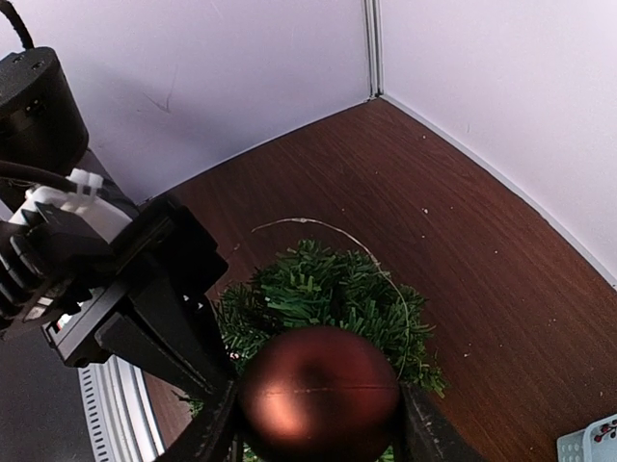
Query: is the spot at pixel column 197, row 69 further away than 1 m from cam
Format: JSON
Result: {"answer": false}
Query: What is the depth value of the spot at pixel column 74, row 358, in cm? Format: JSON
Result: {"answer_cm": 11.6}
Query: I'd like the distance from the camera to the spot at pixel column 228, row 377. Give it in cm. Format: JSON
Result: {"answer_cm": 13.0}
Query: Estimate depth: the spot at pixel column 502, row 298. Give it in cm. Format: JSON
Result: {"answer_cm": 41.3}
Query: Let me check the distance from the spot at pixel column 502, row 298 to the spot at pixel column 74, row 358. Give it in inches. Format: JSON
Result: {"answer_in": 19.2}
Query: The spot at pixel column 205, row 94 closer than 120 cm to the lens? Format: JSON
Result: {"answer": true}
